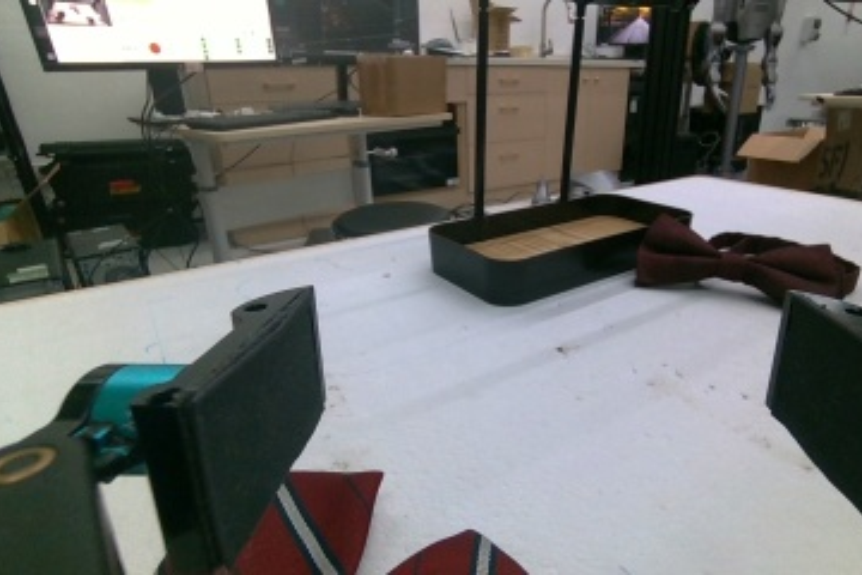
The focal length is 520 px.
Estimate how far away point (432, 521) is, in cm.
17.0
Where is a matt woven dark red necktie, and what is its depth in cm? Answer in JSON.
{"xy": [774, 264], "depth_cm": 32.7}
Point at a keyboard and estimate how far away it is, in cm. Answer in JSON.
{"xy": [286, 116], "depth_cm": 148.9}
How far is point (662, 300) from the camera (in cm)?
33.1
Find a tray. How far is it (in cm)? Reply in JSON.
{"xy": [499, 264], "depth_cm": 31.4}
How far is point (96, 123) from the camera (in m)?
2.38
